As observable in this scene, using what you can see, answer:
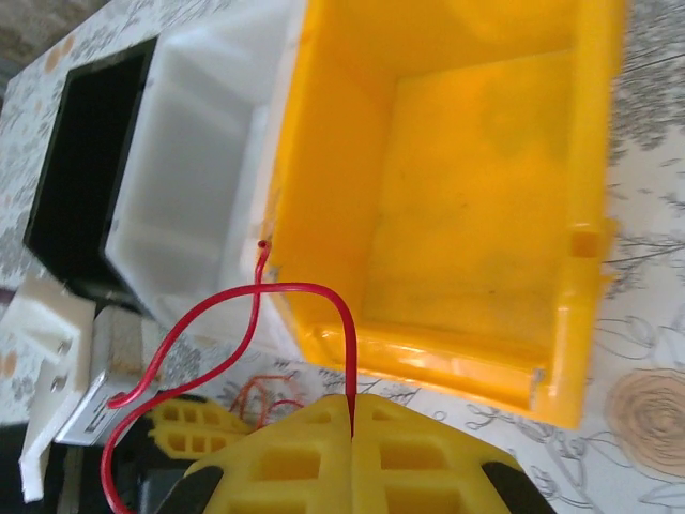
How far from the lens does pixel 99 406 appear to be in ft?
0.51

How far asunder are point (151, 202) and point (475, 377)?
0.674ft

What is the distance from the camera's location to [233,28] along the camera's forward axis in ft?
0.75

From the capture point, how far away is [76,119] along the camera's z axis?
32.2cm

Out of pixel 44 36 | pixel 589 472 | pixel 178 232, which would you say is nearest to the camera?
pixel 589 472

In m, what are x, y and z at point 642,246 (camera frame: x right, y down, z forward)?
(0.122, -0.004, 0.170)

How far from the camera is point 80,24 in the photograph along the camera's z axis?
581 millimetres

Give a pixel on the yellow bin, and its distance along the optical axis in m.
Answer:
[428,353], 0.166 m

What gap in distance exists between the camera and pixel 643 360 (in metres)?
0.16

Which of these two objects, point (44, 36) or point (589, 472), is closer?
point (589, 472)

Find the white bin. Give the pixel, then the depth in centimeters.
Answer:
(193, 182), 27.4 centimeters

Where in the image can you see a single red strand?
[350, 348]

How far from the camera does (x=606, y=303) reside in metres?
0.17

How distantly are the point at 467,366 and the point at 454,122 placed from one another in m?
0.13

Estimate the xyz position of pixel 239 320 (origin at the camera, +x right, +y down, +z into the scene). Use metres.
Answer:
(-0.060, 0.036, 0.236)

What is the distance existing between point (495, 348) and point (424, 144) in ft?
0.39

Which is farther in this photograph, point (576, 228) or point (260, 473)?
point (576, 228)

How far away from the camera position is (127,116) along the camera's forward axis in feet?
1.14

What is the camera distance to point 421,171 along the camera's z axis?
226mm

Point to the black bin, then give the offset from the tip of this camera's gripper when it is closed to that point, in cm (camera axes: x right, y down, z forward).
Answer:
[80, 162], offset (-21.0, -11.0, 23.3)

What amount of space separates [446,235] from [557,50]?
0.337 ft
